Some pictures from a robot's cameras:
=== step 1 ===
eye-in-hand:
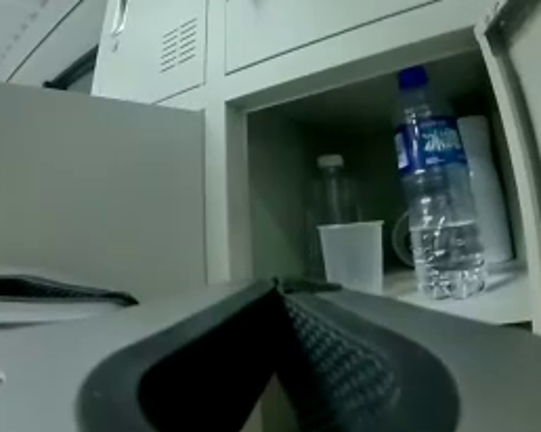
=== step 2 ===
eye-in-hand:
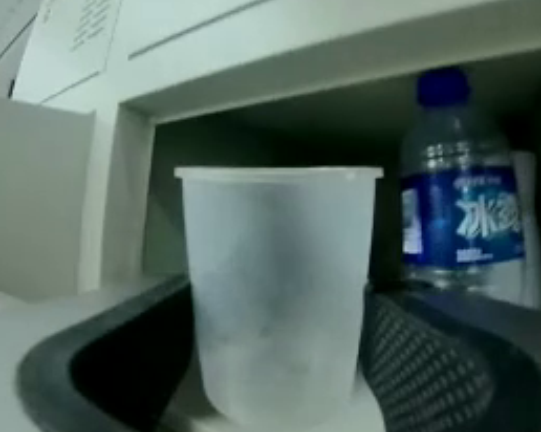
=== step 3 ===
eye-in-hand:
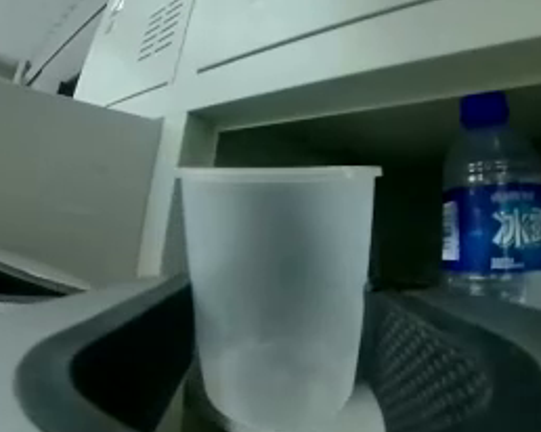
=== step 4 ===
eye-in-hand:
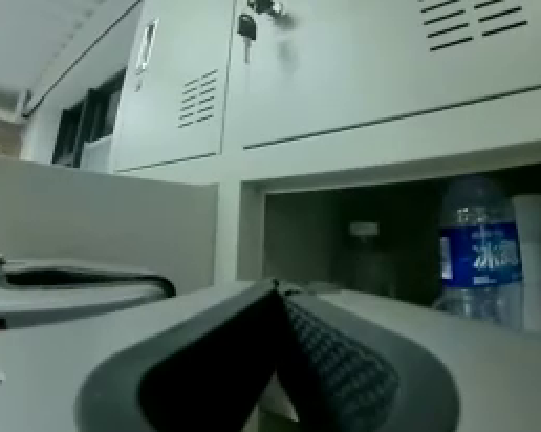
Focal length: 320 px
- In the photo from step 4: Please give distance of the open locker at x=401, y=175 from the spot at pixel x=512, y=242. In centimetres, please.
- Approximately 11.0 cm
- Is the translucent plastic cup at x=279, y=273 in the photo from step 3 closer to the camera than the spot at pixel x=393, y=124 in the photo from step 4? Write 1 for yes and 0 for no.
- 1
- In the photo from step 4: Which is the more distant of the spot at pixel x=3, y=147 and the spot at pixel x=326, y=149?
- The spot at pixel x=3, y=147
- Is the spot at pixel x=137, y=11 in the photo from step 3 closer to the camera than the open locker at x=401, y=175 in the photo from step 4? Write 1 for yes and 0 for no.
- 0
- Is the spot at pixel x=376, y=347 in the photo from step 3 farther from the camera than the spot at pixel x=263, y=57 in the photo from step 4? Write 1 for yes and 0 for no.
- 0
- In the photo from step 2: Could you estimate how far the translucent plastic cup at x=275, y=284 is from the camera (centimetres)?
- Approximately 8.3 cm
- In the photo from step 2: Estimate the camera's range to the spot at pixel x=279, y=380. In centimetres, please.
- Approximately 9.6 cm
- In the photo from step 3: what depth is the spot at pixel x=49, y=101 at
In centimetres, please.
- Approximately 18.7 cm
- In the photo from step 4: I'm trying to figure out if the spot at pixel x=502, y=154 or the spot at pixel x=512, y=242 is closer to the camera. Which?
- The spot at pixel x=502, y=154
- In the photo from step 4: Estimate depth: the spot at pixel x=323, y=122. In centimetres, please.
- Approximately 23.2 cm
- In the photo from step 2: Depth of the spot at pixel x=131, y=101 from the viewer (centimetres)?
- Approximately 17.4 cm
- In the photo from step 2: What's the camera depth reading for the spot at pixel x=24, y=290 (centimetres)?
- Approximately 17.8 cm
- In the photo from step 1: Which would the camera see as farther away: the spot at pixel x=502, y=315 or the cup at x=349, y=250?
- The cup at x=349, y=250
